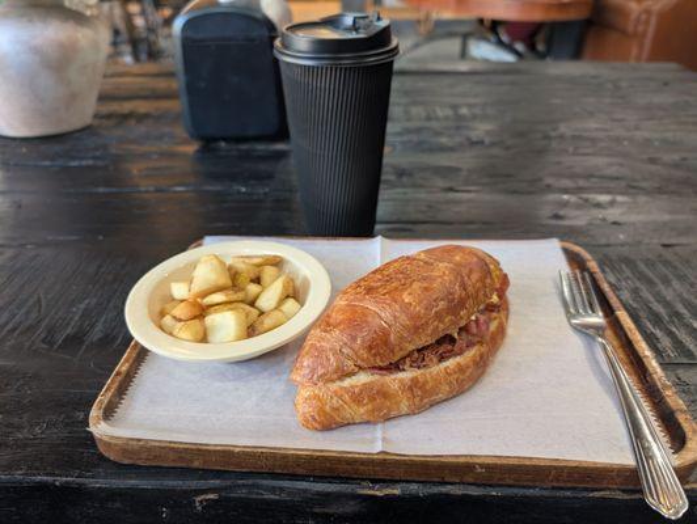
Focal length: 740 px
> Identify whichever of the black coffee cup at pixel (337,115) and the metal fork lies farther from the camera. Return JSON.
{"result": "black coffee cup"}
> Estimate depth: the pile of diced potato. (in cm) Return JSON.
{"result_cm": 47.0}
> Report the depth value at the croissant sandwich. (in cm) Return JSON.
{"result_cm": 41.9}
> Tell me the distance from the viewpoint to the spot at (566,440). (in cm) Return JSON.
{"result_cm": 40.1}
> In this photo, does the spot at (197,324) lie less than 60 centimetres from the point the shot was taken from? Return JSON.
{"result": true}
